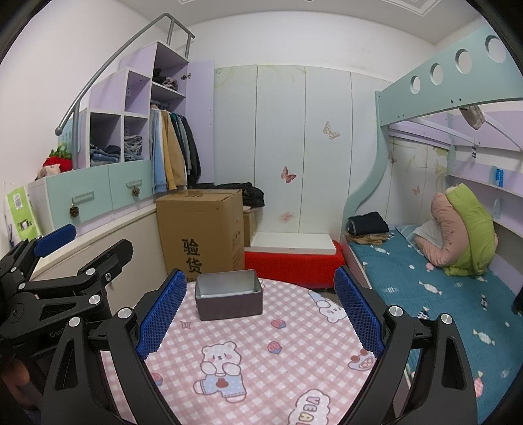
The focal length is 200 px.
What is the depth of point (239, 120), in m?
1.54
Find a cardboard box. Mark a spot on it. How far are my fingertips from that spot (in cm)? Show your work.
Where the fingertips would meet: pixel (259, 273), depth: about 12.9 cm
Cardboard box: pixel (249, 217), depth: about 143.4 cm
Ahead = object depth - fingertip depth = 143.4 - 12.9 = 130.5 cm
Right of the fingertips: about -5.9 cm
Down from the fingertips: about -4.0 cm
Distance = sqrt(ahead^2 + right^2 + down^2) = sqrt(130.5^2 + (-5.9)^2 + (-4.0)^2) = 130.7 cm
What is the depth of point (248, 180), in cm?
168.3
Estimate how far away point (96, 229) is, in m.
0.75
